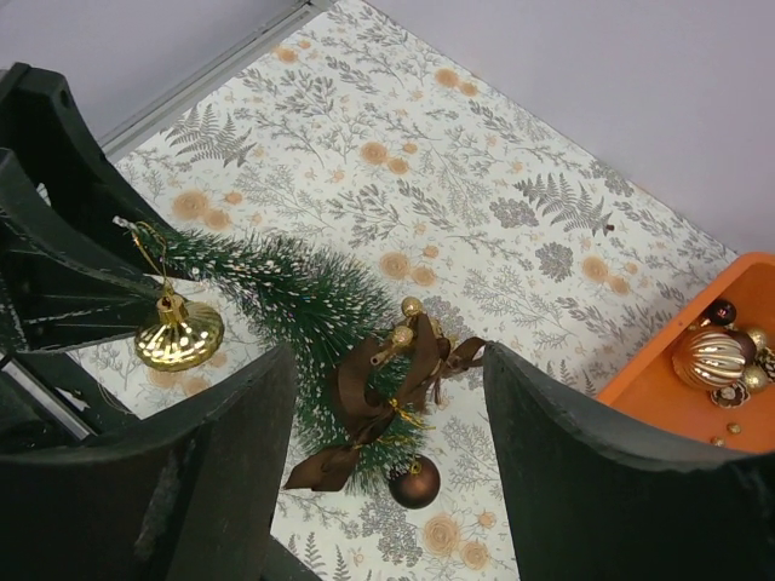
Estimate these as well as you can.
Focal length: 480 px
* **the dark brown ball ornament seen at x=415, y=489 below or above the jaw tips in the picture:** Below
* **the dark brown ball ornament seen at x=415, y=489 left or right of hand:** Right
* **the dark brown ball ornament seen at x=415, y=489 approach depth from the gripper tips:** 2.1 in
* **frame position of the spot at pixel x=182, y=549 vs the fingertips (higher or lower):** Lower
